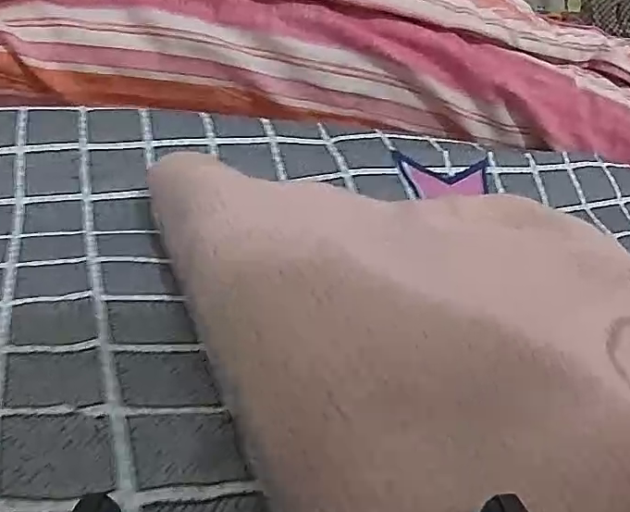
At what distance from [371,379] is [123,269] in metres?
0.16

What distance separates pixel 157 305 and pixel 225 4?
10.38 inches

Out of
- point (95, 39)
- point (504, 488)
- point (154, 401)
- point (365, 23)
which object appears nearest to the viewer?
point (504, 488)

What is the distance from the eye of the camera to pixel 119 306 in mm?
236

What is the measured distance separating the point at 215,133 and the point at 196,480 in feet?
0.89

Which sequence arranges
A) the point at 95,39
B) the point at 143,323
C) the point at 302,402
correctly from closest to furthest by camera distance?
1. the point at 302,402
2. the point at 143,323
3. the point at 95,39

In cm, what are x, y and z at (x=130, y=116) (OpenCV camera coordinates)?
(-12.3, -9.8, 36.6)

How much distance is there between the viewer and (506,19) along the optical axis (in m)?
0.47

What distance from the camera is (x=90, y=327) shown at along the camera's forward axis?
21.7 centimetres

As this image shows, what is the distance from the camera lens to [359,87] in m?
0.44

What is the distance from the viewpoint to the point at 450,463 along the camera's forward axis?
0.13 meters

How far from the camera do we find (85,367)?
0.633 feet

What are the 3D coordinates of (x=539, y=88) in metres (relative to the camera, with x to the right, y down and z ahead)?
(0.198, -0.155, 0.468)

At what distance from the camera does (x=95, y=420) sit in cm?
16.8

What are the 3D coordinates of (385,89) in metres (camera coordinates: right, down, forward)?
(0.056, -0.136, 0.446)

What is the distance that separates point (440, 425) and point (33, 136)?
0.32 metres

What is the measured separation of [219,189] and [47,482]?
0.542 feet

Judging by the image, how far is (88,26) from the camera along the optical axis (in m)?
0.37

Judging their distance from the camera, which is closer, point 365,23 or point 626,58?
point 365,23

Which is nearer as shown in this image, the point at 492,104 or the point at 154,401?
the point at 154,401

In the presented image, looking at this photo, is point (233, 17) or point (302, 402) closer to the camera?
point (302, 402)

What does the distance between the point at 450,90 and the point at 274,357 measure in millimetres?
353

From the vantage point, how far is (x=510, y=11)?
47.6cm
